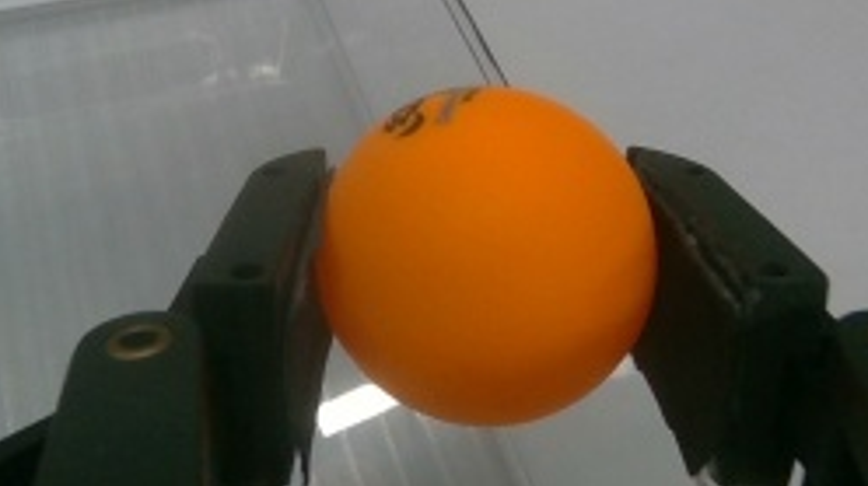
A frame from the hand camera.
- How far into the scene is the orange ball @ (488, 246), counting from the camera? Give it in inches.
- I'd say 2.8 in.
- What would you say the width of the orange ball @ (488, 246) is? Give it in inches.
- I'd say 1.3 in.
